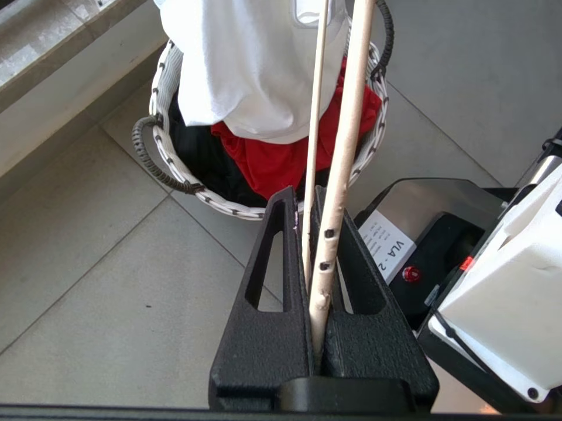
closest between pixel x=521, y=97 and pixel x=28, y=328 = pixel x=28, y=328
closest between pixel x=215, y=195 and pixel x=445, y=165 = pixel x=215, y=195
closest between pixel x=117, y=106 and pixel x=498, y=144 = pixel x=117, y=106
pixel x=157, y=306 depth estimate (centimeters) = 84.6
